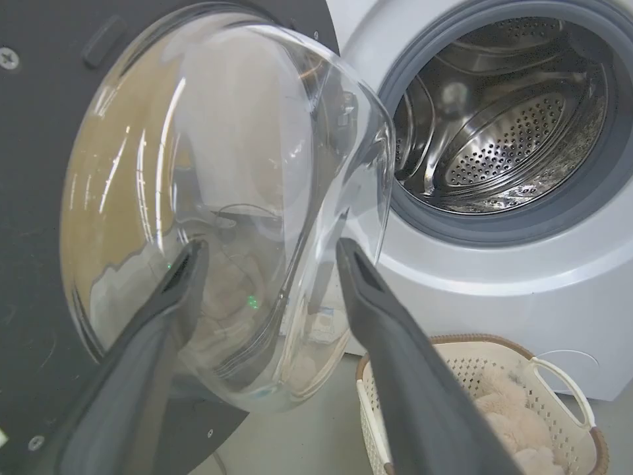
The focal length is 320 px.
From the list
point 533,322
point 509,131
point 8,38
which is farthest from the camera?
point 509,131

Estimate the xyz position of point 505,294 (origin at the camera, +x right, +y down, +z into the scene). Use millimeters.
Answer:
(309, 94, 564)

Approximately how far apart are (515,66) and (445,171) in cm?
27.1

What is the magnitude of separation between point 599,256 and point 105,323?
0.642 meters

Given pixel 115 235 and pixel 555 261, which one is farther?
pixel 555 261

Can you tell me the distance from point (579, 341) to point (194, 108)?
2.295 feet

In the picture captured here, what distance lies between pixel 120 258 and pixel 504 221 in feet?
1.832

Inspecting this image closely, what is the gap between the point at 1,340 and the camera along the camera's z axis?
0.127m

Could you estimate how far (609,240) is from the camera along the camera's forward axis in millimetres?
500

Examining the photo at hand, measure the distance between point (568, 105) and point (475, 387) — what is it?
0.609 m

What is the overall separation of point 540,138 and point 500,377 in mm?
526

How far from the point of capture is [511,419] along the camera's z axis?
0.494 meters

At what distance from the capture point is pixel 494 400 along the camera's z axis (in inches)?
21.24

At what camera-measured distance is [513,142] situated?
31.21 inches

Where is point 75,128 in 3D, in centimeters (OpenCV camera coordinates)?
(-11.3, -5.2, 13.8)

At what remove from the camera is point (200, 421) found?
0.278 meters

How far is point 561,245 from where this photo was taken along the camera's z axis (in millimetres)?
520

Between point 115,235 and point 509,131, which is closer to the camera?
point 115,235

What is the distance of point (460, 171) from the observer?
873mm

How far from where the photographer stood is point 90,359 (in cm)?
16.9

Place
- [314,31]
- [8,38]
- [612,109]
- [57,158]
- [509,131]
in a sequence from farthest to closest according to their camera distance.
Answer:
[509,131]
[612,109]
[314,31]
[57,158]
[8,38]

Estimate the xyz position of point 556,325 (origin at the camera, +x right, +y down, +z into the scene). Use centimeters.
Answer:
(39.7, 14.7, 57.2)

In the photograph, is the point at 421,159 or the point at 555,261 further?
the point at 421,159
